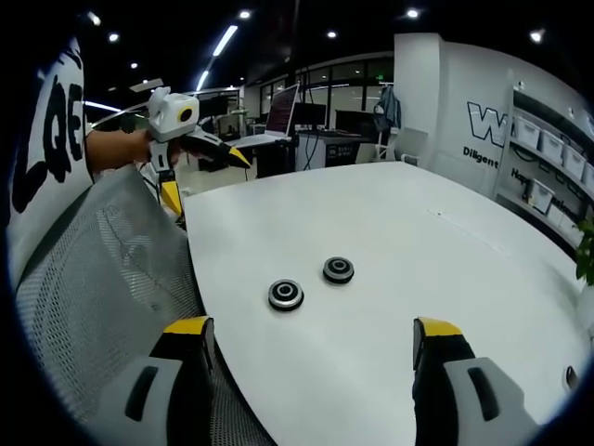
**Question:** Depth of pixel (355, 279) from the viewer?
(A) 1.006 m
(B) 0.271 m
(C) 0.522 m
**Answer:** (B)

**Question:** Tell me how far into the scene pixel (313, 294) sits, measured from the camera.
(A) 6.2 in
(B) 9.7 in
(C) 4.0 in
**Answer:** (B)

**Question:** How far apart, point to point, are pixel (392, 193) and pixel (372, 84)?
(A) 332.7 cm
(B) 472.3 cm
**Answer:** (A)

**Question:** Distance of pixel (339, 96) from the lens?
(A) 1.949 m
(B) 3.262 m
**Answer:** (B)

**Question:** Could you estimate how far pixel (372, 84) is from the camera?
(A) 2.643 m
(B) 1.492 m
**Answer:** (A)

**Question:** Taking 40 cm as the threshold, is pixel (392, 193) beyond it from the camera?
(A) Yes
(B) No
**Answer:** (A)

